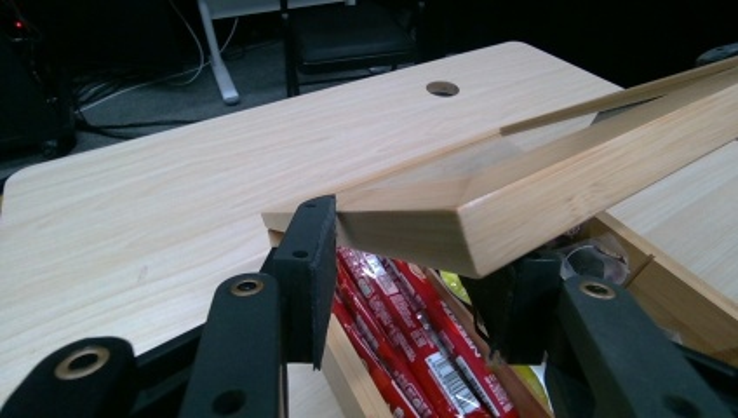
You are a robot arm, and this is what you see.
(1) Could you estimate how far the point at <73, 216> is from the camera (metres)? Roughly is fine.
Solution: 0.4 metres
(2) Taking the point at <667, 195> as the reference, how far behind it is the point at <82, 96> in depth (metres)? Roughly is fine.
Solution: 1.4 metres
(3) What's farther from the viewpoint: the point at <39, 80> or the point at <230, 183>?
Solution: the point at <39, 80>
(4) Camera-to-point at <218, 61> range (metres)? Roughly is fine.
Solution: 2.0 metres
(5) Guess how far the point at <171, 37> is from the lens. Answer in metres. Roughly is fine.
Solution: 1.6 metres
